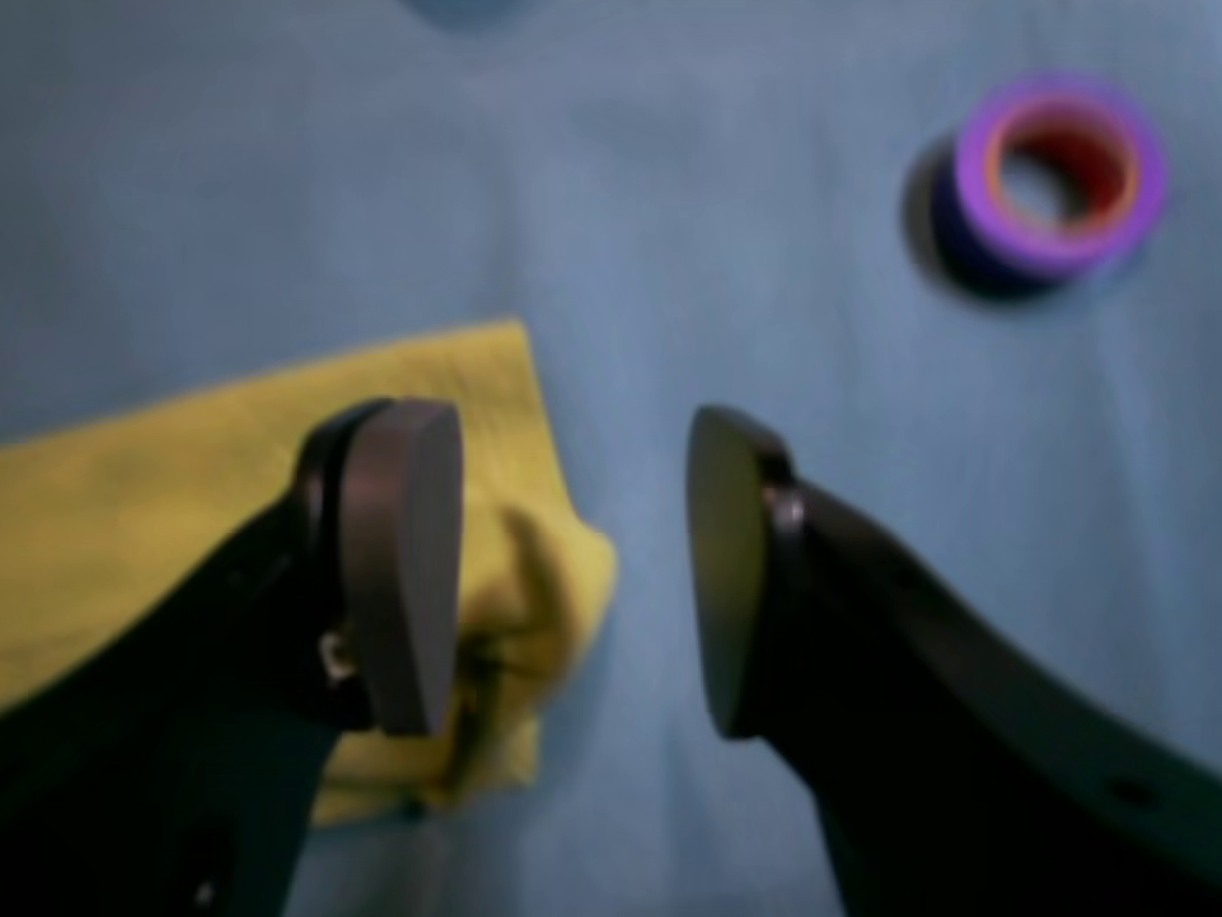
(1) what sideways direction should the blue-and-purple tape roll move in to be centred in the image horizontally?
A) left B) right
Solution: A
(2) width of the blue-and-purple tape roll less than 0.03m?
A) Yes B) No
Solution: B
